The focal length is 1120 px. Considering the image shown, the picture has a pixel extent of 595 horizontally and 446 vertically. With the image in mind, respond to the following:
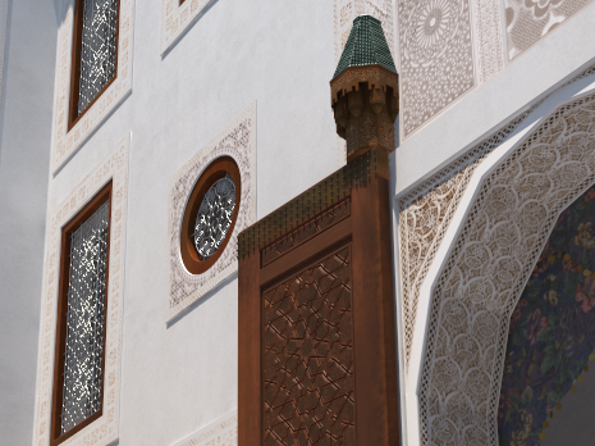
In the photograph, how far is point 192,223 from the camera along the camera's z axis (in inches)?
153

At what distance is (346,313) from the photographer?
9.20 feet

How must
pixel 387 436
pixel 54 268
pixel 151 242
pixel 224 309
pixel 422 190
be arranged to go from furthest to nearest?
1. pixel 54 268
2. pixel 151 242
3. pixel 224 309
4. pixel 422 190
5. pixel 387 436

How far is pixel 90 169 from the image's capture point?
15.6ft

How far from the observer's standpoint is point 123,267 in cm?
421

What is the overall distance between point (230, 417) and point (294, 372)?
1.53ft

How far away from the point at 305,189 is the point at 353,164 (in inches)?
13.9

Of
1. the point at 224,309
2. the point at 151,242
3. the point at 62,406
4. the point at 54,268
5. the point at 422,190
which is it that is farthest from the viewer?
the point at 54,268

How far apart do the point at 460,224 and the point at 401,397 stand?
0.42 meters

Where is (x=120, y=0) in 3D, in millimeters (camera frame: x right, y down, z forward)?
(-693, -857, 4929)

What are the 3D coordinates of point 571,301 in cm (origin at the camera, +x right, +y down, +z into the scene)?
(65, 18, 268)

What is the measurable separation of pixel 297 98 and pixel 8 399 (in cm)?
189

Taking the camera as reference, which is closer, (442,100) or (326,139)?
(442,100)

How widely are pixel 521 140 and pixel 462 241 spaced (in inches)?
10.6

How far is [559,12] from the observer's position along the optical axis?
8.45ft

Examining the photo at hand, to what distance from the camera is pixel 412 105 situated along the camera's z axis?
2.95 metres

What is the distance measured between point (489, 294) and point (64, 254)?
2.47m

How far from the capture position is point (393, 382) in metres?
2.61

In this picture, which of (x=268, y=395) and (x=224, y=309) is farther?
(x=224, y=309)

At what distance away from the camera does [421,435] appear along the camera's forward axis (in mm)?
2540

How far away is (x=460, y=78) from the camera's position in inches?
111

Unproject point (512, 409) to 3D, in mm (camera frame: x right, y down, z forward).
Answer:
(525, 446, 2711)
